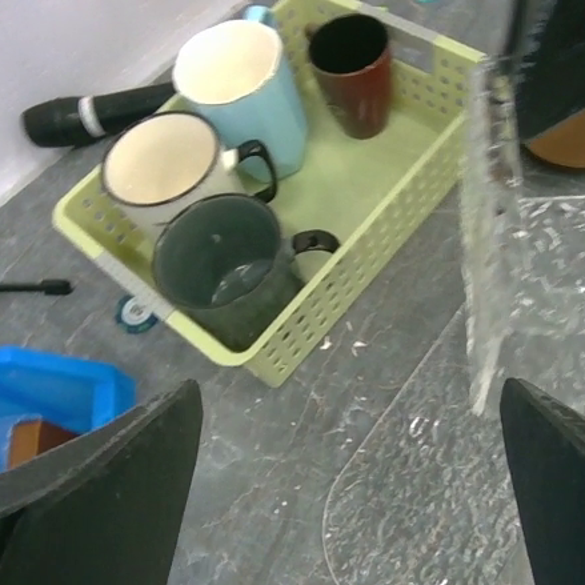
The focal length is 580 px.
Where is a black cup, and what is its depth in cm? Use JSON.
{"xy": [225, 273], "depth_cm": 43.8}
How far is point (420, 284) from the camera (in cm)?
44.4
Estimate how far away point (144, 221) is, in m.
0.41
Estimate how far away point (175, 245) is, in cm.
39.6
